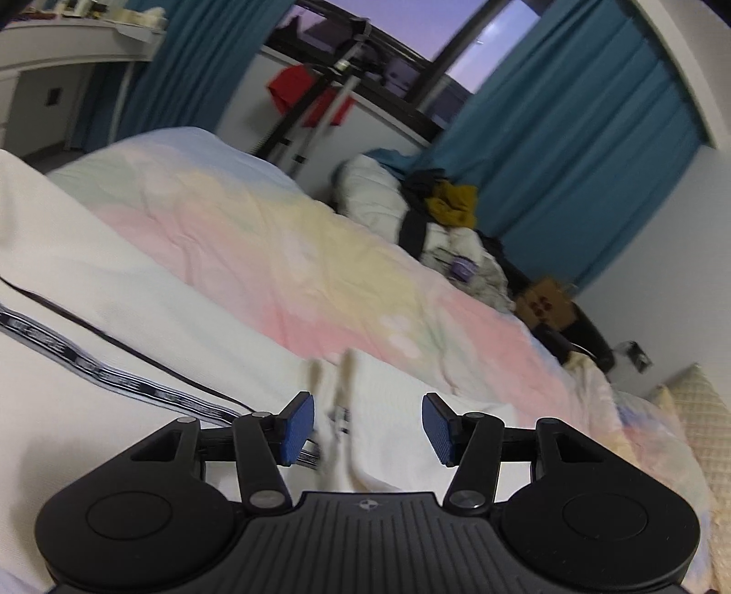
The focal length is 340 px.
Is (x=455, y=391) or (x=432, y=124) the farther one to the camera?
(x=432, y=124)

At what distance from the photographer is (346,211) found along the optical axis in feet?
3.940

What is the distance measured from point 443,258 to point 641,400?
1.055 m

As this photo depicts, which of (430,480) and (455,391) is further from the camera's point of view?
(455,391)

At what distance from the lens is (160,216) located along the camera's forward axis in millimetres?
344

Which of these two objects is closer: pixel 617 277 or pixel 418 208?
pixel 418 208

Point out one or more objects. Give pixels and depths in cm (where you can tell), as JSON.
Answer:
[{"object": "white garment", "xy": [136, 320]}, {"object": "bed", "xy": [319, 255], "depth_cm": 53.9}]

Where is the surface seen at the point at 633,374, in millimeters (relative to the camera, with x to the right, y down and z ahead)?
(1536, 316, 1516)

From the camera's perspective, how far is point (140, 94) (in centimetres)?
123.1

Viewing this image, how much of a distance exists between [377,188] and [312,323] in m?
1.004

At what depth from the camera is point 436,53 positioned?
1.456m

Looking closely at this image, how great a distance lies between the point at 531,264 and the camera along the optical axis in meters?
1.995

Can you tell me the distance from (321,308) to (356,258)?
0.569 feet

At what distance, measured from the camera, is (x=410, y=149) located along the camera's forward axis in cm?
161.9

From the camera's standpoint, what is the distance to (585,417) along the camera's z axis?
2.756 ft

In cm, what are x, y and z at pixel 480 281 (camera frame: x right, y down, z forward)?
(48.4, -16.1, 139.6)

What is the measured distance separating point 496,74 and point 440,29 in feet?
1.641

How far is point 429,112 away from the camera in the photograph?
65.24 inches
